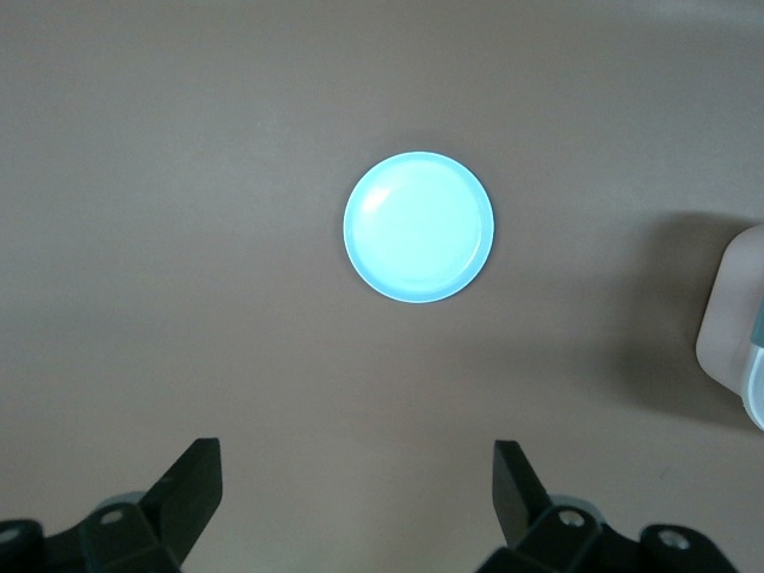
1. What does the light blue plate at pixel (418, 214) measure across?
18.5 cm
